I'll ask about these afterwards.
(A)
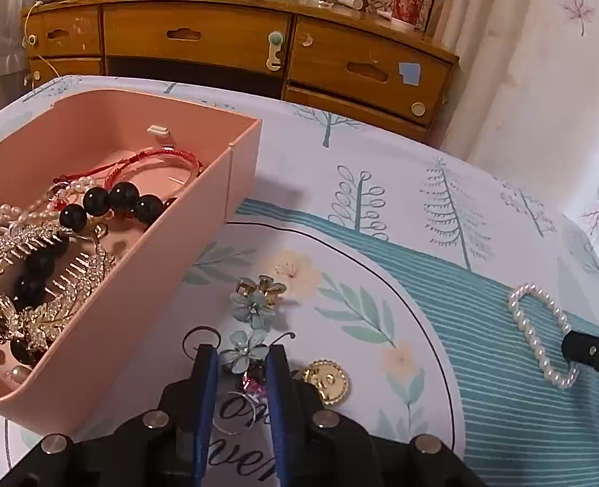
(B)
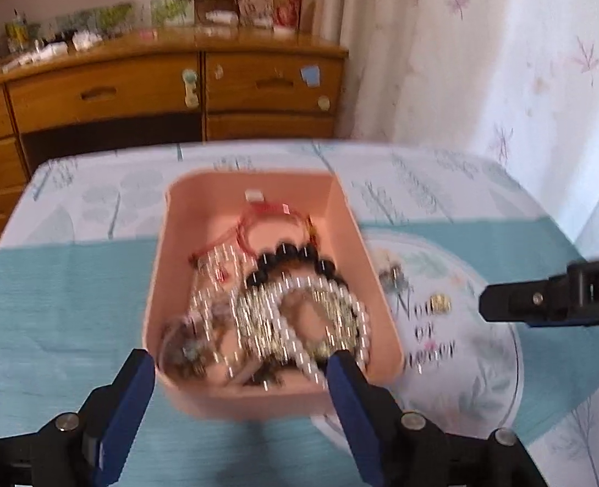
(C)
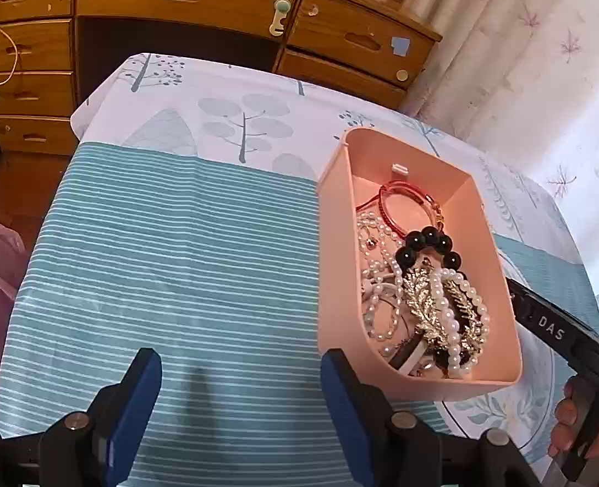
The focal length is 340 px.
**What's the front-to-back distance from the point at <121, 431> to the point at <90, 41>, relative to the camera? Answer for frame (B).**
0.527 meters.

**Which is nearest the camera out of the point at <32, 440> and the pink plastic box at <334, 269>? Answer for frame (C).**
The point at <32, 440>.

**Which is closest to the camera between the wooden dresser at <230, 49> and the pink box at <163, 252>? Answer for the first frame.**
The pink box.

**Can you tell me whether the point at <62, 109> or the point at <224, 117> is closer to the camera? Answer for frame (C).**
The point at <224, 117>.

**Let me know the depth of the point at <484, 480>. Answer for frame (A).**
0.106 meters.

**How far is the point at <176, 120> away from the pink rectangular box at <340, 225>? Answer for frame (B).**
0.638 meters.

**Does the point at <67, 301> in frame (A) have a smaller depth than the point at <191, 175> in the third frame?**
Yes.

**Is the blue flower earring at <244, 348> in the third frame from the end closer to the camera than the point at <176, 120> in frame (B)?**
Yes.

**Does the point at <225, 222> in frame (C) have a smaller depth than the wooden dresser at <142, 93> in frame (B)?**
Yes.

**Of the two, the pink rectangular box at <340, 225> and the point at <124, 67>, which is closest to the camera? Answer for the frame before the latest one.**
The pink rectangular box at <340, 225>.

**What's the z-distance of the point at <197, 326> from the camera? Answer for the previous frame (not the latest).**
0.183 meters.

